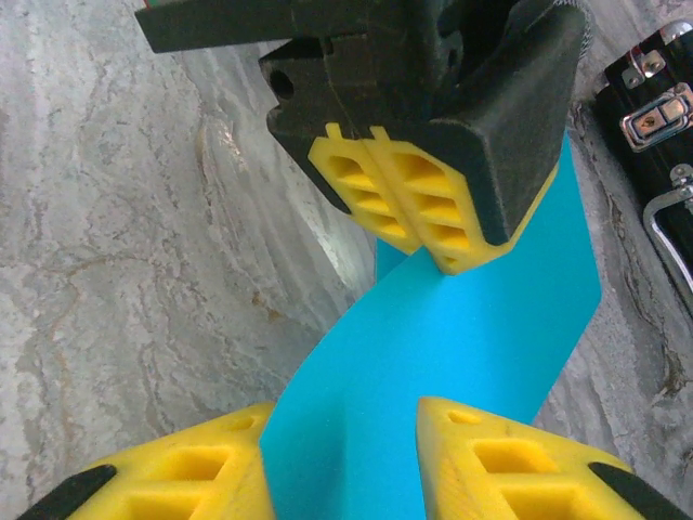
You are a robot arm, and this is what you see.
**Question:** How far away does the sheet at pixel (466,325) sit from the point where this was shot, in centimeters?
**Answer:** Approximately 13.4 centimeters

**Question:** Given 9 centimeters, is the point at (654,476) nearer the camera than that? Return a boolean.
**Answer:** False

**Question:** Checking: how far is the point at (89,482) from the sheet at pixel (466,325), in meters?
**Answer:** Approximately 0.105 meters

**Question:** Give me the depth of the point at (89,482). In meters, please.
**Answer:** Approximately 0.061 meters

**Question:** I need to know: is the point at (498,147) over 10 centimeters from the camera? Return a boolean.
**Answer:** False

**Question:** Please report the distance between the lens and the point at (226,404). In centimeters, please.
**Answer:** Approximately 12.3 centimeters

